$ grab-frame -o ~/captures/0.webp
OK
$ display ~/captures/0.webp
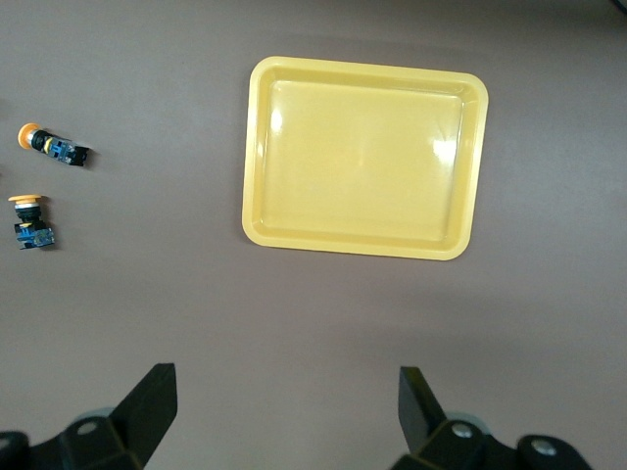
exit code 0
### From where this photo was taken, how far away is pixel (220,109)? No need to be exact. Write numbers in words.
Five hundred fifty-six millimetres

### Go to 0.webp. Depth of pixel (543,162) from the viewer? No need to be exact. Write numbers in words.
Five hundred sixty-three millimetres

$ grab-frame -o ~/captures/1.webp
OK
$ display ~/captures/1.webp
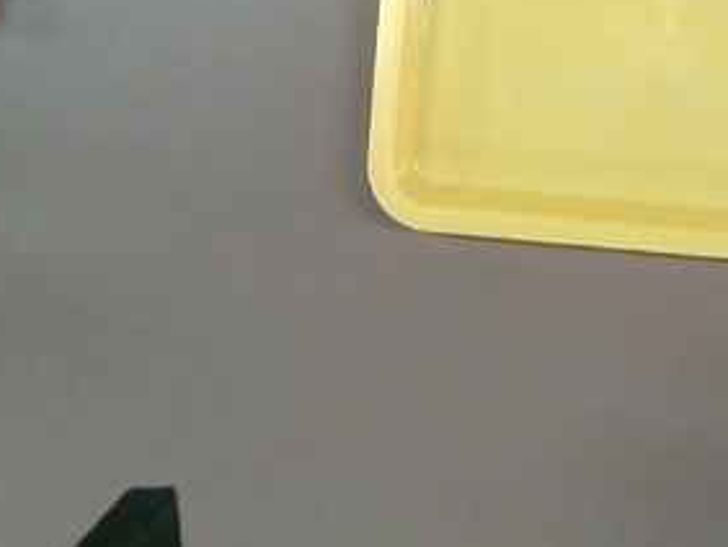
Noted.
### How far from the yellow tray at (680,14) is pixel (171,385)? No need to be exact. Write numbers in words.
Three hundred eighty-two millimetres

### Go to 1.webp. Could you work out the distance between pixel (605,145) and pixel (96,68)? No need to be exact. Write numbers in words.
Three hundred eight millimetres

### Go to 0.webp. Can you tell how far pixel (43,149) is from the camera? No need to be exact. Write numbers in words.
Five hundred thirty-four millimetres

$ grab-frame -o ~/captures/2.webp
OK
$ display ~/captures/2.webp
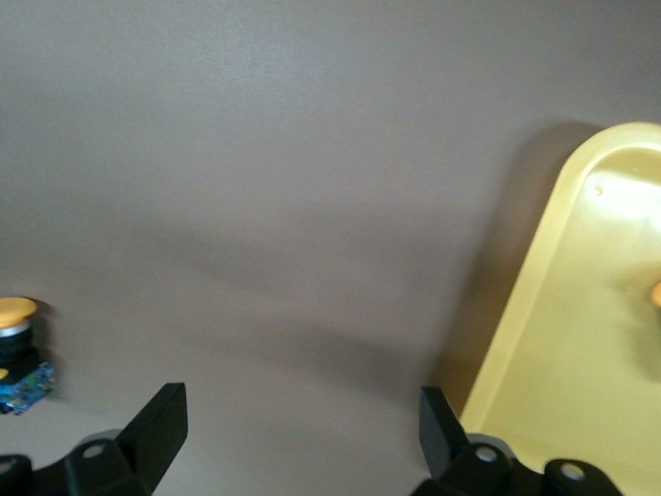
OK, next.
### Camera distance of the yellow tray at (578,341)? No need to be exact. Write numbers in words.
Two hundred sixty-eight millimetres

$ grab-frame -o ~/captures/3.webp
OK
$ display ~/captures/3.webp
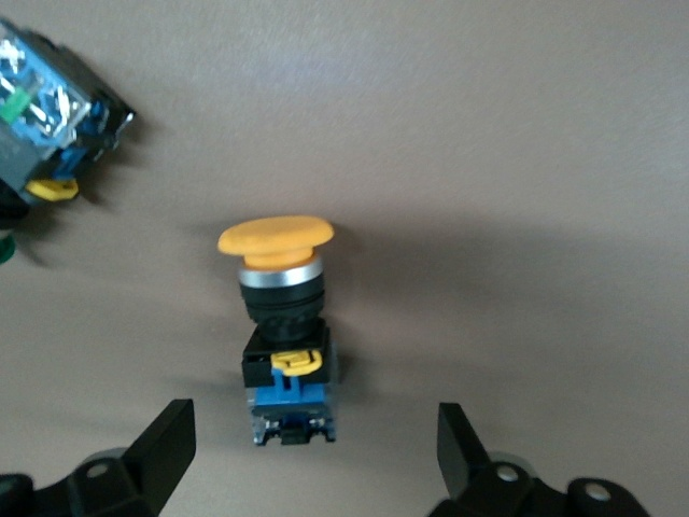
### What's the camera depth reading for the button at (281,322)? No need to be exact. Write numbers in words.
One hundred forty-two millimetres

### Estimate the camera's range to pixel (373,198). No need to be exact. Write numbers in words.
One hundred sixty millimetres

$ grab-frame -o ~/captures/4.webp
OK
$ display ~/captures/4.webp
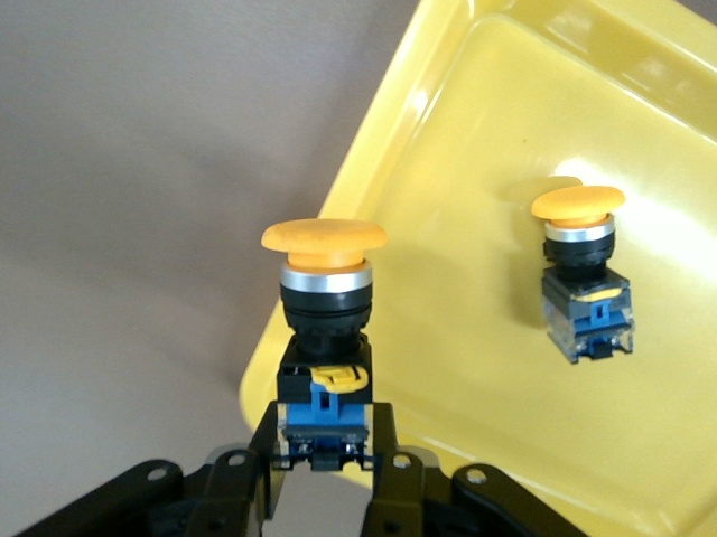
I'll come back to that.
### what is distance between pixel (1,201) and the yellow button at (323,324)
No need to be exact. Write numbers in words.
Two hundred ten millimetres

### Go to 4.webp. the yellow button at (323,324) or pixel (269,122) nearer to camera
The yellow button at (323,324)

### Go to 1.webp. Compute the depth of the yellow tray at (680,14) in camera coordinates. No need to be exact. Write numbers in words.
Five hundred fifty-one millimetres

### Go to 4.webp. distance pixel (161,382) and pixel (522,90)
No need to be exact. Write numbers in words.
Two hundred fifty-six millimetres

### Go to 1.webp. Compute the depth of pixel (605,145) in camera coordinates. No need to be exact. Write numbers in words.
Five hundred seventy-five millimetres

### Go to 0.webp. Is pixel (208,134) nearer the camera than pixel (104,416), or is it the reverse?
Pixel (104,416)

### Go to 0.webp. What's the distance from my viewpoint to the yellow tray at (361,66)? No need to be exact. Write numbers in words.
Five hundred twenty-four millimetres

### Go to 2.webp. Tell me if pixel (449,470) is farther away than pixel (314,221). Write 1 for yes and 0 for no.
0

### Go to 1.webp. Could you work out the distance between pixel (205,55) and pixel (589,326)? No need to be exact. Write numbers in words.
Two hundred eighty-two millimetres

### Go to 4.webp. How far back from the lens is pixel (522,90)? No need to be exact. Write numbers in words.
Two hundred two millimetres

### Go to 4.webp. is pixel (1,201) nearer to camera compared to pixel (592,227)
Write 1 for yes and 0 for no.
0

